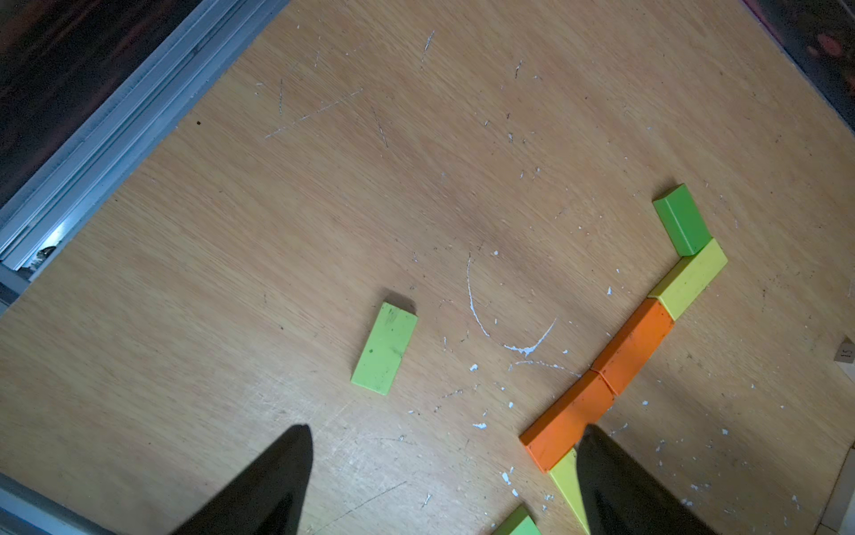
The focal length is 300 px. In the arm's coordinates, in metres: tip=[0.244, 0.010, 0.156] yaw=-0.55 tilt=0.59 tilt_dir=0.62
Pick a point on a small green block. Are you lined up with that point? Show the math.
Small green block: at (393, 327)
Going straight down, the gripper lands at: (391, 353)
Error right in the image: about 0.001 m
Error up in the image: about 0.018 m
Image right, in the arm's axes = (cos(yaw), sin(yaw)) = (cos(-0.55), sin(-0.55)) = (0.853, -0.523)
Image up, in the arm's axes = (-sin(yaw), cos(yaw)) = (0.523, 0.853)
Move = error right * image right + error up * image up = 0.001 * (0.853, -0.523) + 0.018 * (0.523, 0.853) = (0.010, 0.015) m
Goal = tip + move = (0.244, 0.010) + (0.010, 0.015) = (0.254, 0.025) m
Length of the move = sqrt(0.010^2 + 0.015^2) = 0.018 m
Lined up (within 0.02 m)? 0.018 < 0.02, so yes
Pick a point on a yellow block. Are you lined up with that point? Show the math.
Yellow block: at (696, 270)
Going straight down, the gripper lands at: (391, 353)
Error right in the image: about 0.298 m
Error up in the image: about 0.063 m
Image right, in the arm's axes = (cos(yaw), sin(yaw)) = (cos(-0.55), sin(-0.55)) = (0.853, -0.523)
Image up, in the arm's axes = (-sin(yaw), cos(yaw)) = (0.523, 0.853)
Move = error right * image right + error up * image up = 0.298 * (0.853, -0.523) + 0.063 * (0.523, 0.853) = (0.287, -0.102) m
Goal = tip + move = (0.244, 0.010) + (0.287, -0.102) = (0.531, -0.092) m
Length of the move = sqrt(0.287^2 + (-0.102)^2) = 0.305 m
Lined up (within 0.02 m)? 0.305 >= 0.02, so no
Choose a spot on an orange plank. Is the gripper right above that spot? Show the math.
Orange plank: at (553, 433)
Going straight down, the gripper lands at: (391, 353)
Error right in the image: about 0.139 m
Error up in the image: about -0.071 m
Image right, in the arm's axes = (cos(yaw), sin(yaw)) = (cos(-0.55), sin(-0.55)) = (0.853, -0.523)
Image up, in the arm's axes = (-sin(yaw), cos(yaw)) = (0.523, 0.853)
Move = error right * image right + error up * image up = 0.139 * (0.853, -0.523) + (-0.071) * (0.523, 0.853) = (0.081, -0.133) m
Goal = tip + move = (0.244, 0.010) + (0.081, -0.133) = (0.325, -0.123) m
Length of the move = sqrt(0.081^2 + (-0.133)^2) = 0.156 m
Lined up (within 0.02 m)? 0.156 >= 0.02, so no
